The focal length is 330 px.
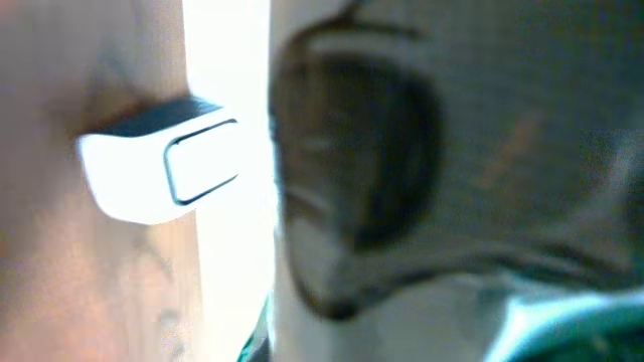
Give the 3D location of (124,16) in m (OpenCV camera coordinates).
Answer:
(-0.163, -0.137, 0.271)

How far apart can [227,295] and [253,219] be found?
0.164 m

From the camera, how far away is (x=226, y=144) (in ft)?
1.036

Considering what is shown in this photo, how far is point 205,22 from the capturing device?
0.323 metres

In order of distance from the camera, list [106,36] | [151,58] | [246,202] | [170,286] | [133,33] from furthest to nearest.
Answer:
[170,286] > [246,202] > [151,58] > [133,33] > [106,36]

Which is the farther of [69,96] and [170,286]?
[170,286]

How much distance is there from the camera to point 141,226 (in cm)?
36.0

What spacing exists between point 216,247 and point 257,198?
4.74 inches

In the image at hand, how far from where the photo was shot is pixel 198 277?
0.508 meters

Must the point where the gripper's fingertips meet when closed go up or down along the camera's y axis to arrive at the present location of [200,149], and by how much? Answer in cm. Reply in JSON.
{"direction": "up", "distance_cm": 6.2}

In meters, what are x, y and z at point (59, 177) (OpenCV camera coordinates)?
(-0.204, -0.002, 0.255)

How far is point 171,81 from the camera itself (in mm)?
343

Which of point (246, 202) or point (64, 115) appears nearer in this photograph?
point (64, 115)

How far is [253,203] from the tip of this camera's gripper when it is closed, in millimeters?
321

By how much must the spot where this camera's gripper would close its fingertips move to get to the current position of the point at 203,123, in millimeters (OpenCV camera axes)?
(-99, -84, 187)

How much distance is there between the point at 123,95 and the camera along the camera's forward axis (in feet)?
0.955

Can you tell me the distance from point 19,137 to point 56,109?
0.103ft

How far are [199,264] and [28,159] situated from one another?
11.89 inches

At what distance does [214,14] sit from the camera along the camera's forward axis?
0.315 meters

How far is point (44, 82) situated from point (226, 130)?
135 millimetres

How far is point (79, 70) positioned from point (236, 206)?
22.0 centimetres

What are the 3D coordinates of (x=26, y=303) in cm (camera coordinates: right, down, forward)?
(-23.2, 9.8, 25.7)

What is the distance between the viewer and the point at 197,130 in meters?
0.279

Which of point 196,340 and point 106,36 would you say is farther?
point 196,340

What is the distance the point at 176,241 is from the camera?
16.96 inches

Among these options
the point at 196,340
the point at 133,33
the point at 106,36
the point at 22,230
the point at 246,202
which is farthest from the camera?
the point at 196,340
